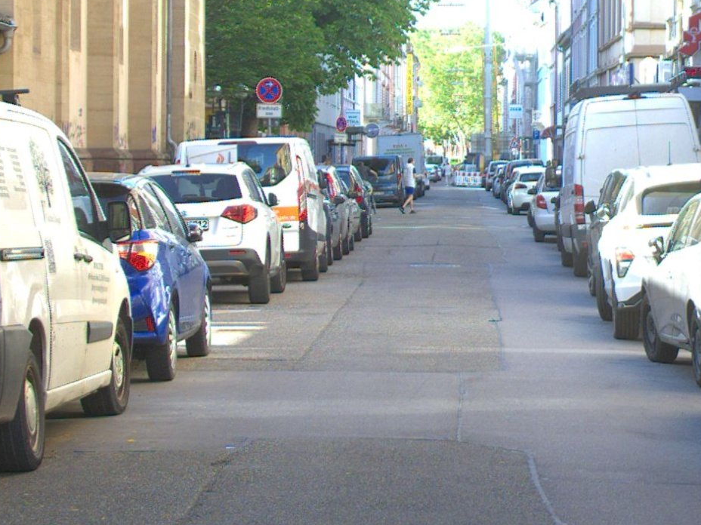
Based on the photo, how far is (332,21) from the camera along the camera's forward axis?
247 ft

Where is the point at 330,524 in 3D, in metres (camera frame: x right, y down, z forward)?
(-0.09, 1.16, 11.54)

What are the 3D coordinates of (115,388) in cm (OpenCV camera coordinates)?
(-138, 73, 1531)

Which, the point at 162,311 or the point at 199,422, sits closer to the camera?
the point at 199,422

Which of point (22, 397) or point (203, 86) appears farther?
point (203, 86)

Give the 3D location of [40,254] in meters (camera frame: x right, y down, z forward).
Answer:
(-1.56, -0.04, 13.09)

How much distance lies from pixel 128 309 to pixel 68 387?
1872mm

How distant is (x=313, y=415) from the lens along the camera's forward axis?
656 inches

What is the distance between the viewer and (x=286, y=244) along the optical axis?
29032mm

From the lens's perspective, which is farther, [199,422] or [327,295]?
[327,295]

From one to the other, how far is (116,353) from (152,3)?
3913cm

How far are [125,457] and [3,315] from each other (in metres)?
1.94

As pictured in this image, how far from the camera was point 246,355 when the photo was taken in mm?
21763

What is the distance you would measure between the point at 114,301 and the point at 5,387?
2732 millimetres

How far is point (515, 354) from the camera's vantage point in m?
22.3

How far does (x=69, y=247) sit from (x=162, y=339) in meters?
4.38

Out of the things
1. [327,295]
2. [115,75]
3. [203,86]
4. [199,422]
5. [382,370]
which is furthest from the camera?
[203,86]

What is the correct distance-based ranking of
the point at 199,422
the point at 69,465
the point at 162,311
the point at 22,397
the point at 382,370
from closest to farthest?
the point at 22,397, the point at 69,465, the point at 199,422, the point at 162,311, the point at 382,370

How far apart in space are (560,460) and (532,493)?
5.14 ft

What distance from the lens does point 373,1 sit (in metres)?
77.2

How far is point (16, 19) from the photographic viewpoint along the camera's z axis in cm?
3592

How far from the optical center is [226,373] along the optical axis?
65.7 ft

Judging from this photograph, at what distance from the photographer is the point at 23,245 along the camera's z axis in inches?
505
